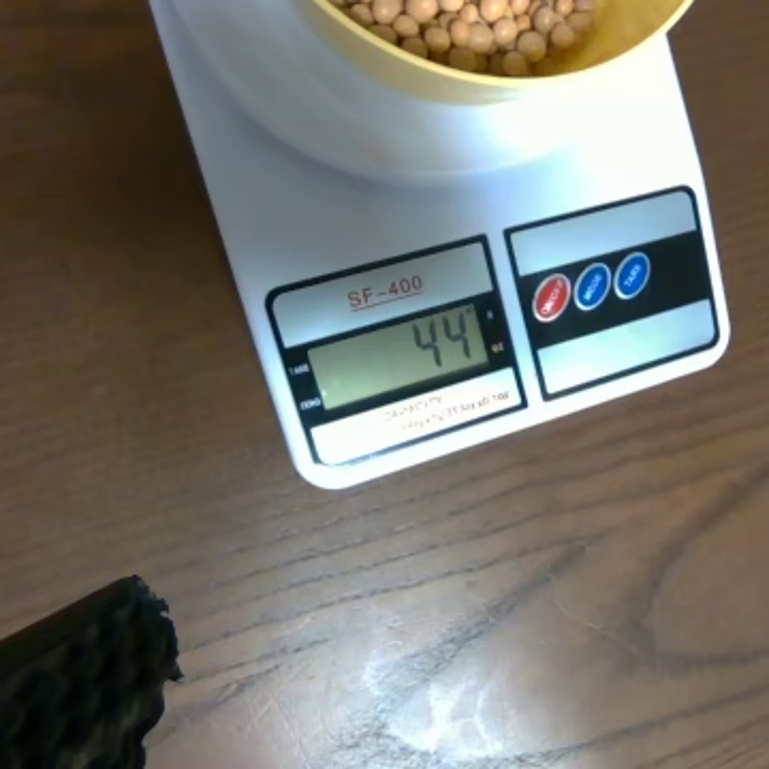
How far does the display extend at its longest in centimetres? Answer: 5.1cm.
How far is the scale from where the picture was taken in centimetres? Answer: 20.9cm.
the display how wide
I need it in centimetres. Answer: 1.8cm.
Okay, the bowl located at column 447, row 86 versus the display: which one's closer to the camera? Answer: The bowl.
